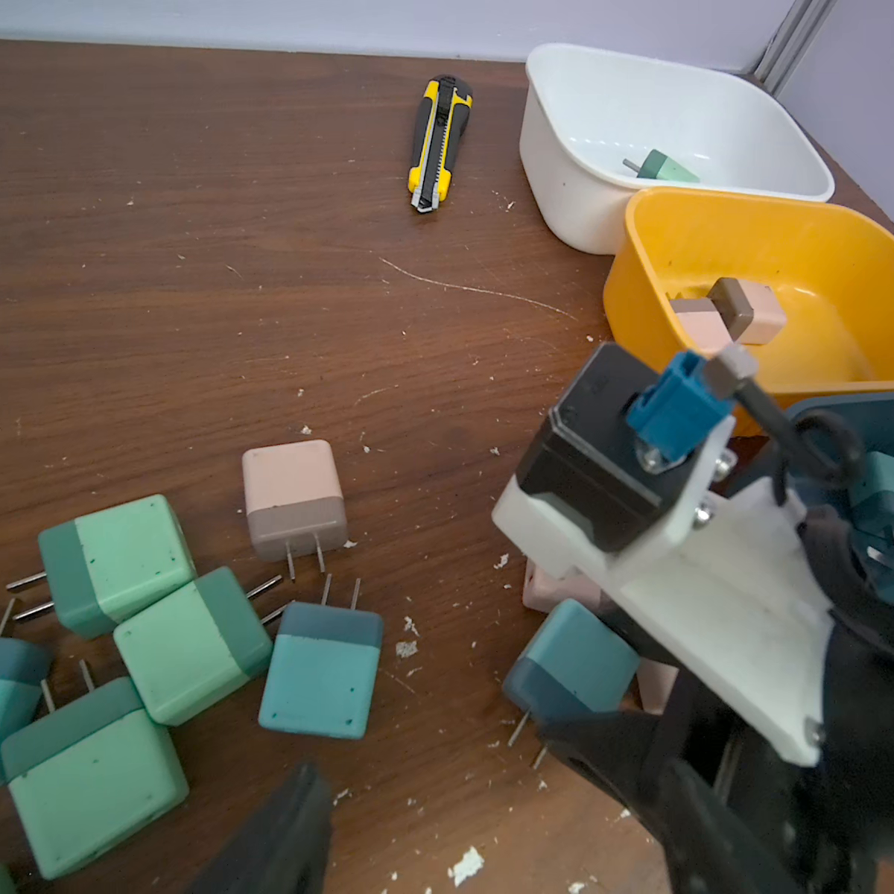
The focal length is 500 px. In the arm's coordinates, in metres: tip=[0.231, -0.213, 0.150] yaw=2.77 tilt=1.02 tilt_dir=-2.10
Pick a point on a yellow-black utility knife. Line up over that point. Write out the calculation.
Yellow-black utility knife: at (438, 144)
Where the gripper would land: (406, 791)
Offset right in the picture ≈ -0.011 m, ignoring height (the point only appears right of the landing spot because of the viewpoint)
Offset up in the picture ≈ 0.409 m
Picture right, in the arm's axes = (cos(yaw), sin(yaw)) = (cos(2.77), sin(2.77)) = (-0.932, 0.363)
Picture up, in the arm's axes = (-sin(yaw), cos(yaw)) = (-0.363, -0.932)
Move = offset right × picture right + offset up × picture up = -0.011 × (-0.932, 0.363) + 0.409 × (-0.363, -0.932) = (-0.138, -0.385) m
Goal = tip + move = (0.231, -0.213) + (-0.138, -0.385) = (0.093, -0.598) m
Distance to move = √((-0.138)² + (-0.385)²) = 0.409 m
Lined up before moving (within 0.02 m)? 0.409 ≥ 0.02, so no
